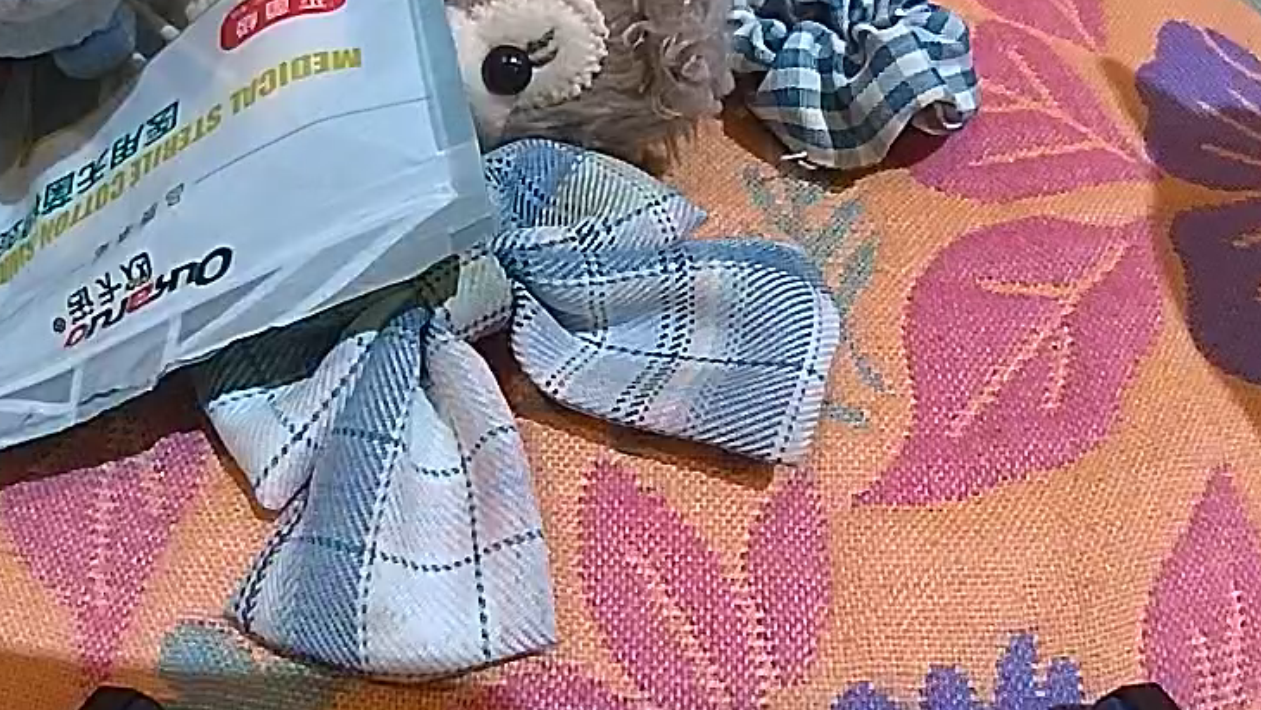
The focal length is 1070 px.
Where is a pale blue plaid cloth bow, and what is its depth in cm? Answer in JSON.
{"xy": [403, 560], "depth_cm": 10.7}
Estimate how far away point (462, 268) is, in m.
0.123
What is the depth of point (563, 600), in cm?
11.7
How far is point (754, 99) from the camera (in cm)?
15.3
